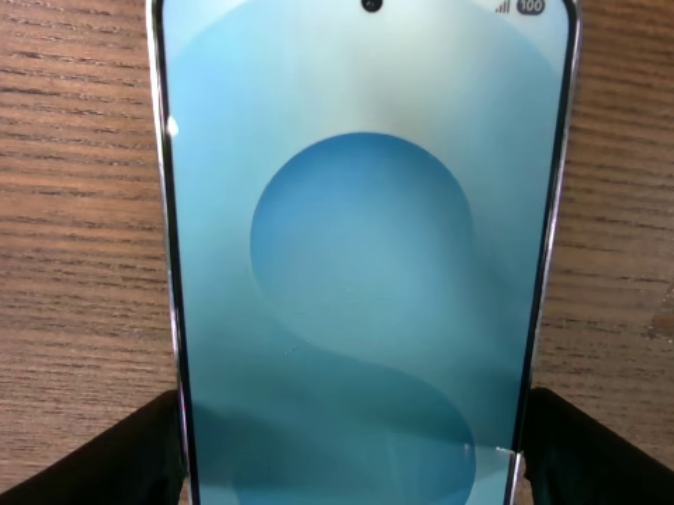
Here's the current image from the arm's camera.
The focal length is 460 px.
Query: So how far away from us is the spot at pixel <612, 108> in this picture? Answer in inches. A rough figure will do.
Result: About 3 inches from the camera.
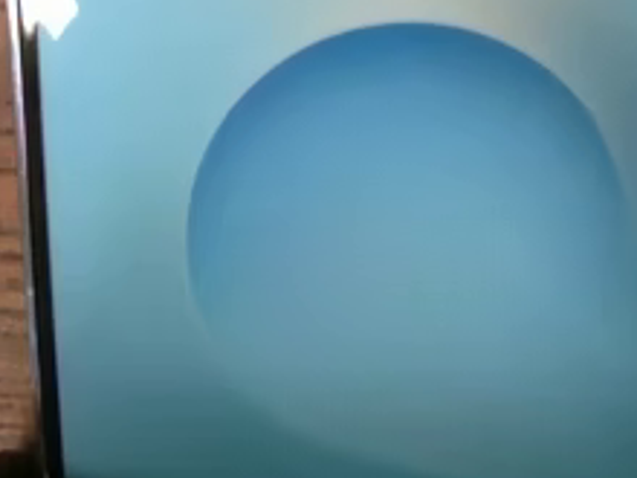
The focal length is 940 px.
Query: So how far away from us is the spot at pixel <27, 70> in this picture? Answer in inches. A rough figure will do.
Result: About 3 inches from the camera.
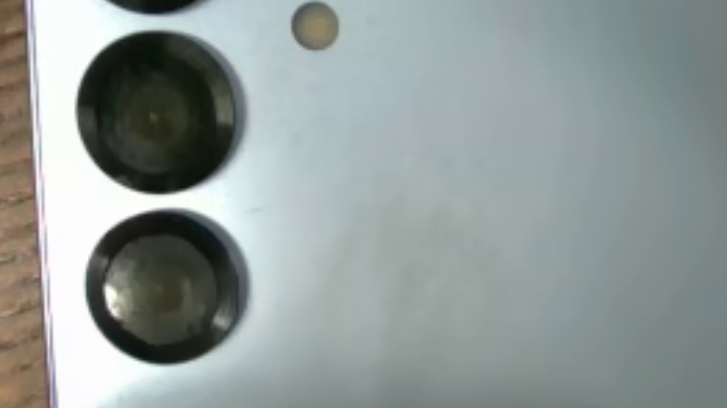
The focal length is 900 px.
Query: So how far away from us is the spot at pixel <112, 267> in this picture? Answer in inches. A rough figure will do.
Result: About 3 inches from the camera.
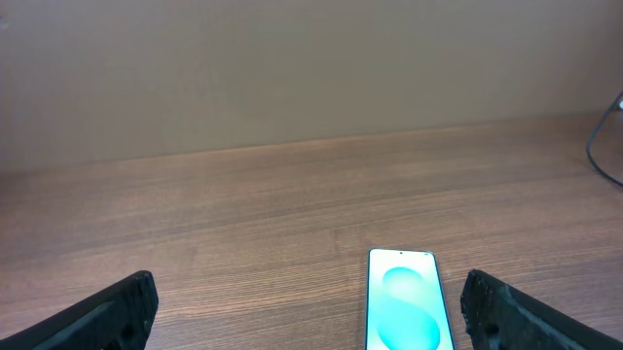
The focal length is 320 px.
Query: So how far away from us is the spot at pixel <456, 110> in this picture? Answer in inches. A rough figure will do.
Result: About 26 inches from the camera.
